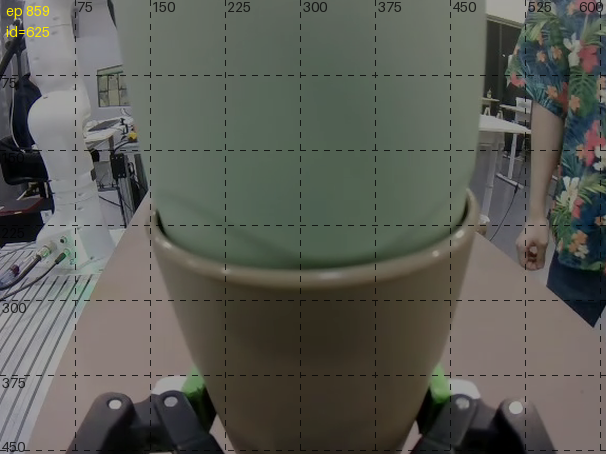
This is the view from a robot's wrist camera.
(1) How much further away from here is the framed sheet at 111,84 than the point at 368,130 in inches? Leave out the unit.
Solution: 110
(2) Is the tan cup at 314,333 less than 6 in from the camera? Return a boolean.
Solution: True
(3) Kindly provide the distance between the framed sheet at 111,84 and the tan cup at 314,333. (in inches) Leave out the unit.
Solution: 136
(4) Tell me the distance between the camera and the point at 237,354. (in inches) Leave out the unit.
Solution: 3
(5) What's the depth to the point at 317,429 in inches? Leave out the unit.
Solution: 3
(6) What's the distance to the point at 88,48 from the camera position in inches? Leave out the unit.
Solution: 137
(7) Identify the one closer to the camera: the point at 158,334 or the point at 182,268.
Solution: point at 182,268
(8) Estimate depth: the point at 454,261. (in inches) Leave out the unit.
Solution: 3
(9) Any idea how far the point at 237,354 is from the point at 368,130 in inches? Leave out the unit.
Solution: 2
